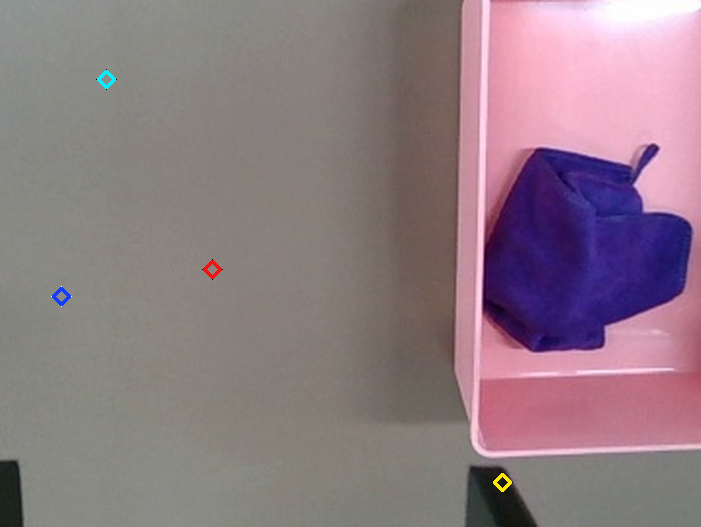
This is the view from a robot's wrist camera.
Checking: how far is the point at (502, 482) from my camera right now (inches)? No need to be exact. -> 6 inches.
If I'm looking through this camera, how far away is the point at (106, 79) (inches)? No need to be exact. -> 21 inches.
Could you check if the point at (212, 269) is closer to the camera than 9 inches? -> Nope.
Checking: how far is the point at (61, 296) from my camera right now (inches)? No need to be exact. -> 23 inches.
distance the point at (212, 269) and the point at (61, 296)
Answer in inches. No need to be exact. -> 5 inches.
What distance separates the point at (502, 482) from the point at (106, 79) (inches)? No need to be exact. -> 19 inches.
